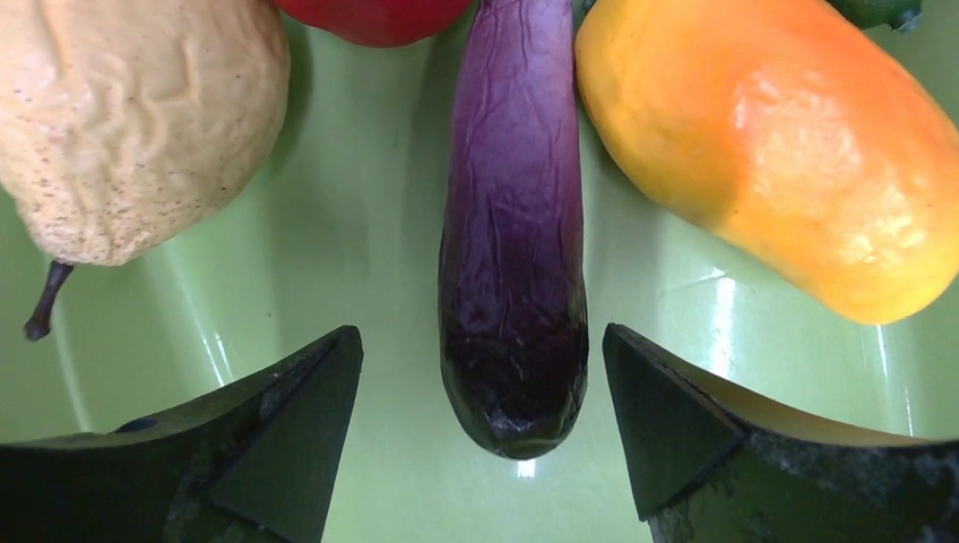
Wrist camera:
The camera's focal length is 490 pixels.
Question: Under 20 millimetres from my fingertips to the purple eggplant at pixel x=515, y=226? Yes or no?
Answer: no

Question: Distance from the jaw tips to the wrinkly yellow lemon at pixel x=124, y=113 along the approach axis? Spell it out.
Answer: eight millimetres

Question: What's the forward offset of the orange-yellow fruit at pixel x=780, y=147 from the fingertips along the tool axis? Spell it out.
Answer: twelve millimetres

